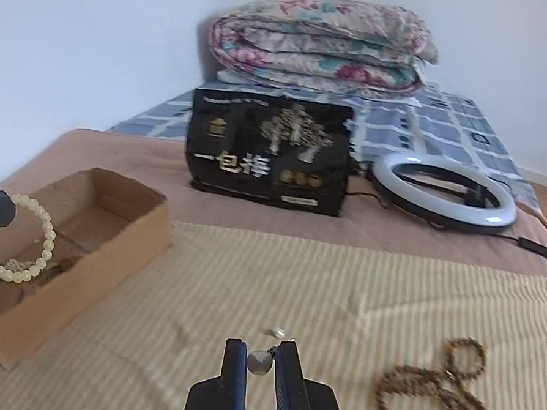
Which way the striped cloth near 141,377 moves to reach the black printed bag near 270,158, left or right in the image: right.
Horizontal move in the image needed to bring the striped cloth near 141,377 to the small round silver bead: right.
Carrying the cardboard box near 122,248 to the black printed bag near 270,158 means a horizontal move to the right in the frame.
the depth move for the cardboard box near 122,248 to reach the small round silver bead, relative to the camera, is closer
